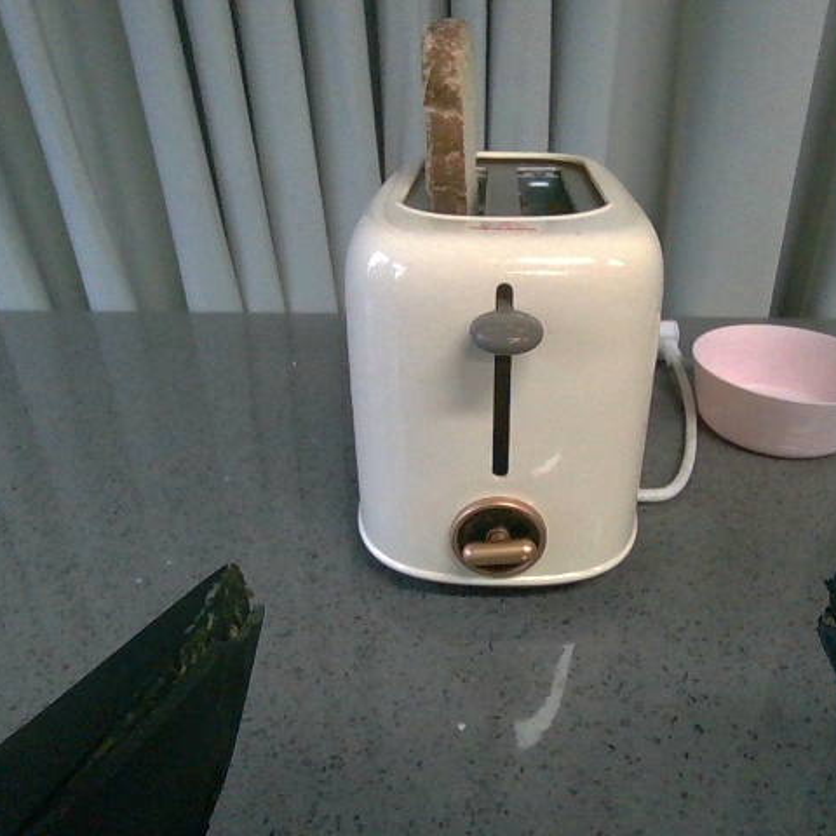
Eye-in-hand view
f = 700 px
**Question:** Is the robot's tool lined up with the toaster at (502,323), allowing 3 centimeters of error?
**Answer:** yes

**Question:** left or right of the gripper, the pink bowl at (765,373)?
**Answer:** right

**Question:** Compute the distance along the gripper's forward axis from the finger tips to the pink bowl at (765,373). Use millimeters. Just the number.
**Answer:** 364

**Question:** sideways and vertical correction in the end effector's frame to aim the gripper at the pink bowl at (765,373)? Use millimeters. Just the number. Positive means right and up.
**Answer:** (204, -141)

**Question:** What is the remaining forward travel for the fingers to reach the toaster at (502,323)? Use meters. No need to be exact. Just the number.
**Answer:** 0.13

